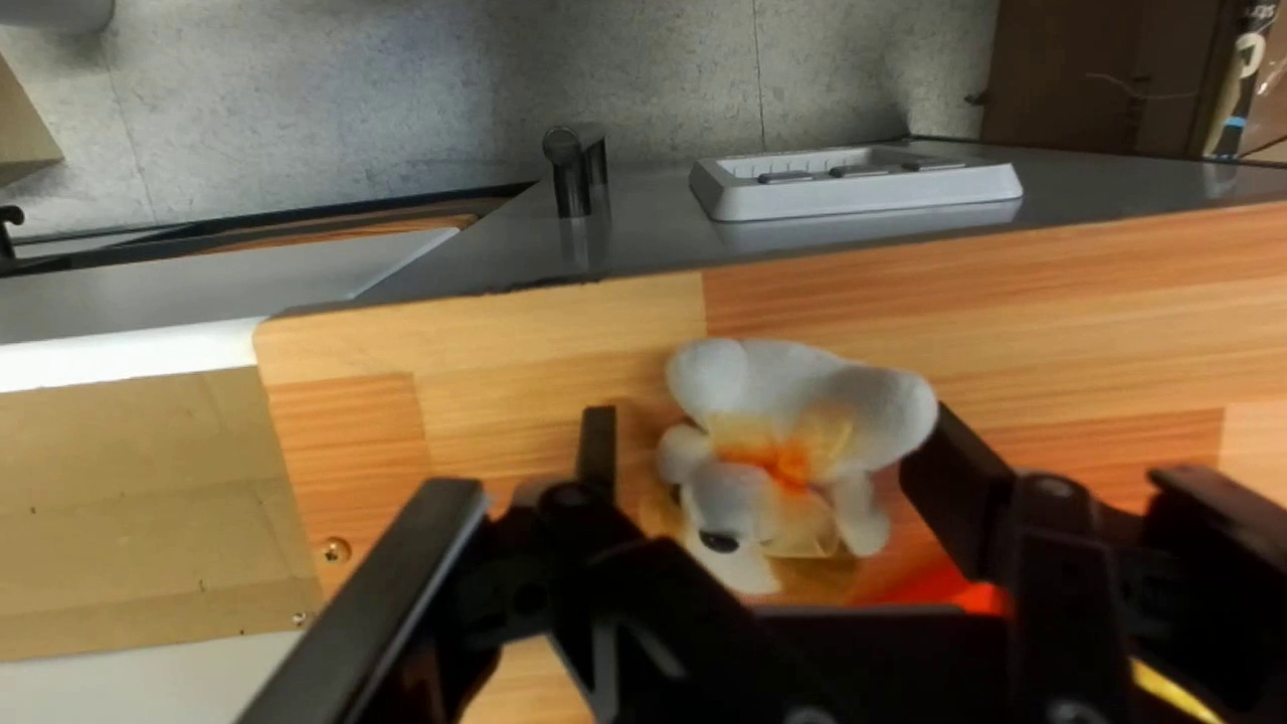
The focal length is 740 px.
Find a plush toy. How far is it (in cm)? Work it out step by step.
Location: (794, 403)
Edges: (784, 557), (806, 345)
Span in the image = sqrt((806 - 784)^2 + (557 - 345)^2) = 213 px
Physical span ≈ 4.3 cm
Distance = focal length * physical span / span in the image = 740 * 4.3 / 213 = 14.9 cm
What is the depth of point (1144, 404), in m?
0.173
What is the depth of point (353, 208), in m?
0.678
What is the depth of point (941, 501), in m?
0.150
